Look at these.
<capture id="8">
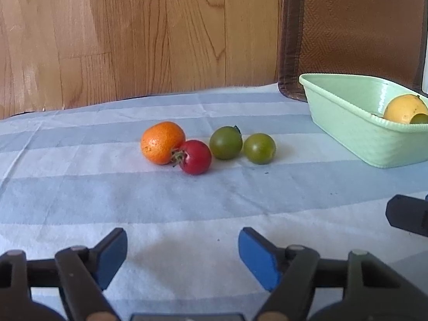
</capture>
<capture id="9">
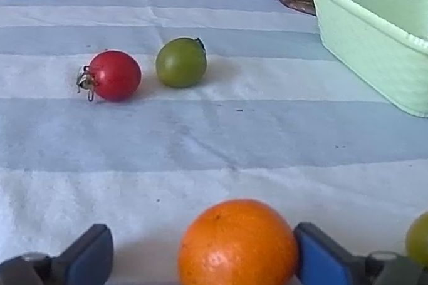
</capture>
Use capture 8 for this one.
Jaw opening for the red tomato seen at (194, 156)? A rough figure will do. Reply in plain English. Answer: The true width of the red tomato seen at (194, 156) is 3 cm.
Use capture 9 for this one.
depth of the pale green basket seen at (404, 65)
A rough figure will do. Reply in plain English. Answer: The pale green basket seen at (404, 65) appears at a camera distance of 26 cm.
